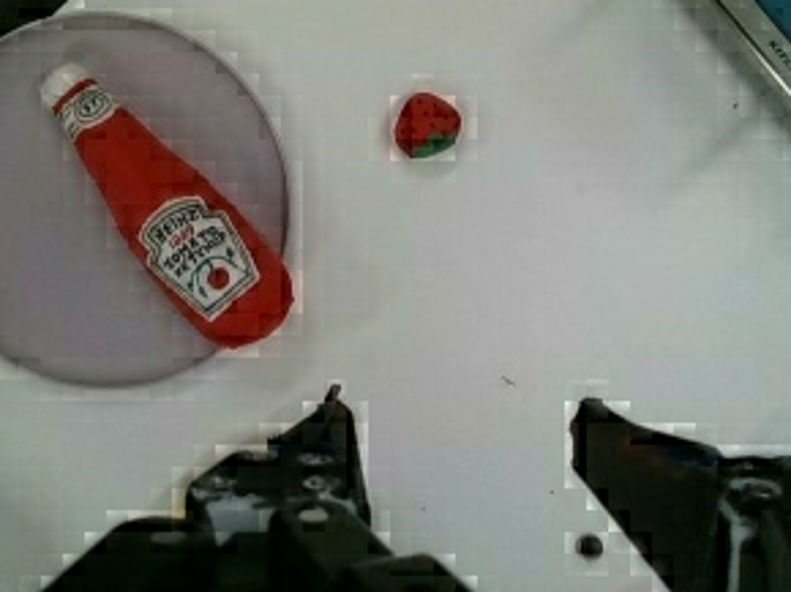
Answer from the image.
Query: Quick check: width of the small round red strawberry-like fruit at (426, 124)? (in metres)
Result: 0.038
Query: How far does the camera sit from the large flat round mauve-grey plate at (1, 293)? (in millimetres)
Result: 533
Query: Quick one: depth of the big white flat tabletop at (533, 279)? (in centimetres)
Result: 56.4
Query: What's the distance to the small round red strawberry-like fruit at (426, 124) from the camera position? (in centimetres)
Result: 55.2
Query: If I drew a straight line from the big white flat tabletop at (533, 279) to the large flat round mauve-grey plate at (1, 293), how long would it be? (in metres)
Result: 0.346
